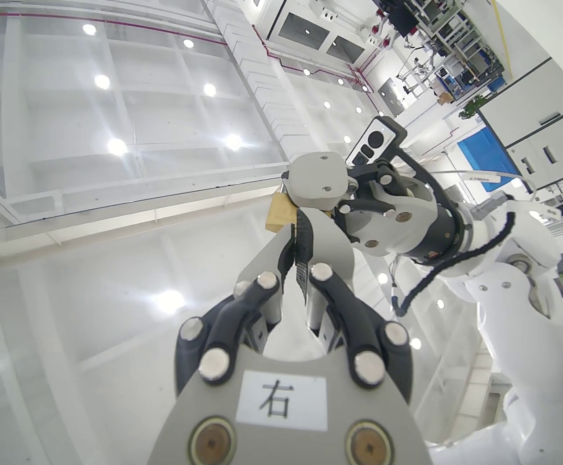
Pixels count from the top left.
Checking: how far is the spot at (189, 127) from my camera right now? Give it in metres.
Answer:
The depth is 3.451 m.
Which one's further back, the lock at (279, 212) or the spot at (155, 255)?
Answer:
I'd go with the spot at (155, 255).
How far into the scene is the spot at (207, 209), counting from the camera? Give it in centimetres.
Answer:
Around 307.2 cm.
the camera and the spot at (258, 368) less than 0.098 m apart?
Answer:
Yep.
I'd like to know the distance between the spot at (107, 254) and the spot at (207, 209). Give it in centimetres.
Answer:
Looks like 133.3 cm.
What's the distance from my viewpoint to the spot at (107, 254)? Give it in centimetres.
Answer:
Around 237.1 cm.
